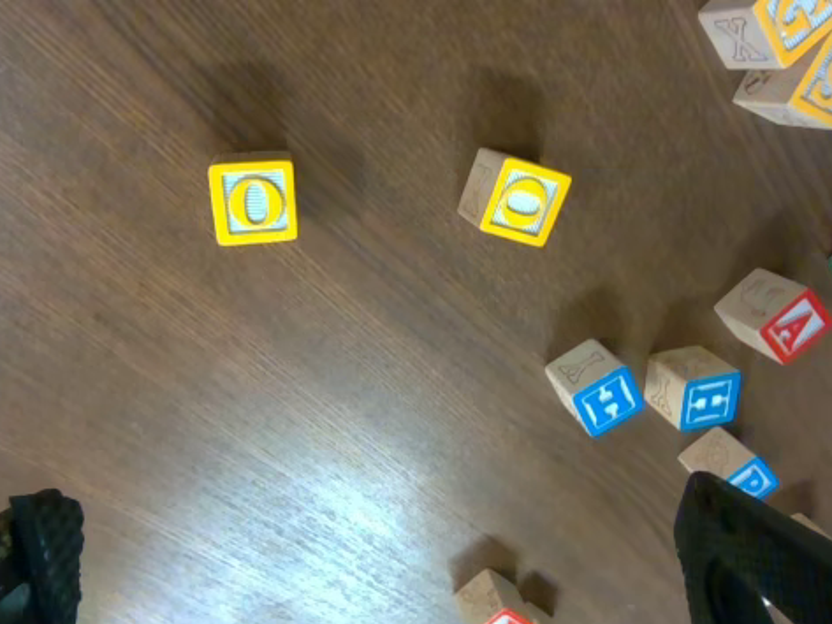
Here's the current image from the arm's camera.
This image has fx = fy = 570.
**Find: distance between gripper tips and the pale square-edged wooden cube at (690, 378). No need to be exact. Say it as you would aloud.**
Twenty-four centimetres

**Find: distance between gripper tips and the yellow-faced wooden block at (248, 176). No need to be exact. Say it as you would aloud.**
Fifteen centimetres

